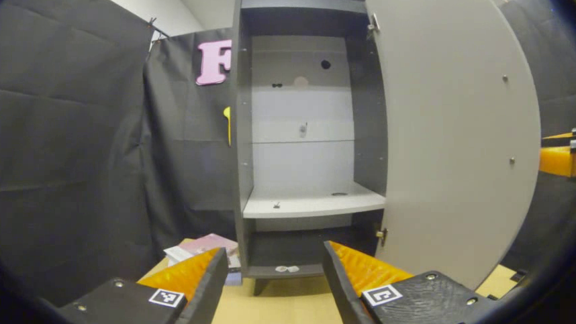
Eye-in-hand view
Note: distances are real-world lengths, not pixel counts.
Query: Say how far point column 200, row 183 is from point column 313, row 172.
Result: around 603 millimeters
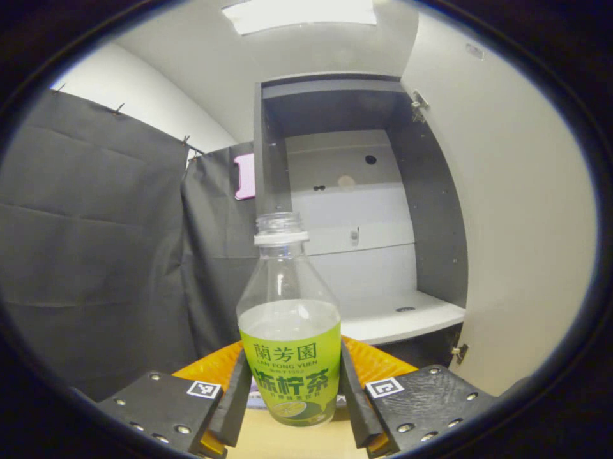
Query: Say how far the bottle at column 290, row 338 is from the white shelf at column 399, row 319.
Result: around 395 millimeters
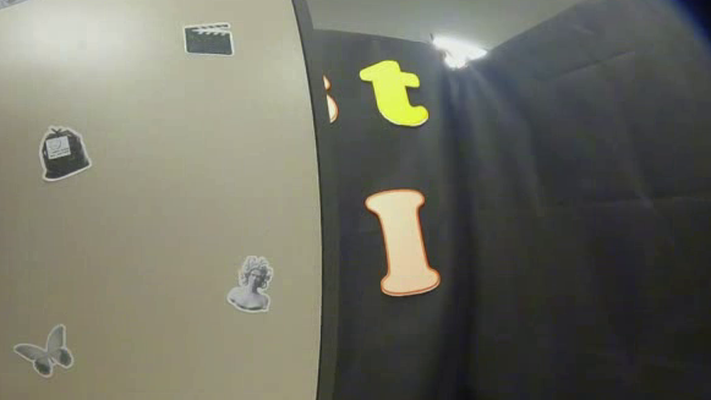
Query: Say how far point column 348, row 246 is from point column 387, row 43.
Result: around 797 millimeters
